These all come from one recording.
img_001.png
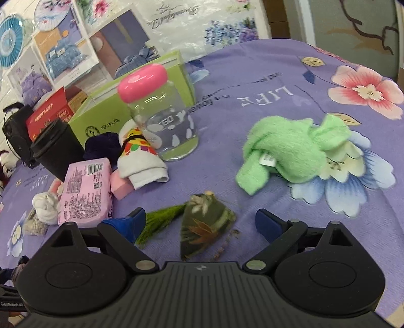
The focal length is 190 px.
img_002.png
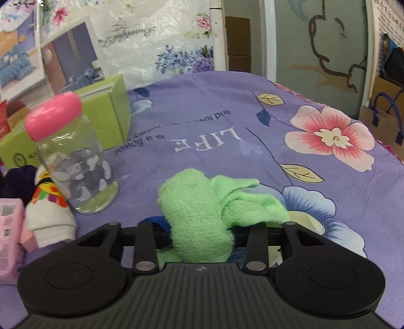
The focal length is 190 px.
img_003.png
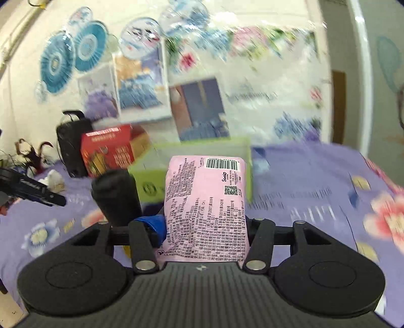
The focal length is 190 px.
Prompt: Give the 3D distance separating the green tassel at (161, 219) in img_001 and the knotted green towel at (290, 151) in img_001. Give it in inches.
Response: 5 inches

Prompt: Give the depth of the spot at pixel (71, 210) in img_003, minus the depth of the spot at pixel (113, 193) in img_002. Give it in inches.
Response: 9 inches

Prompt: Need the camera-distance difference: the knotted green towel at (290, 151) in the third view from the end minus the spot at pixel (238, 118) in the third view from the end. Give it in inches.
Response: -5 inches

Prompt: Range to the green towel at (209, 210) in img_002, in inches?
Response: 4 inches

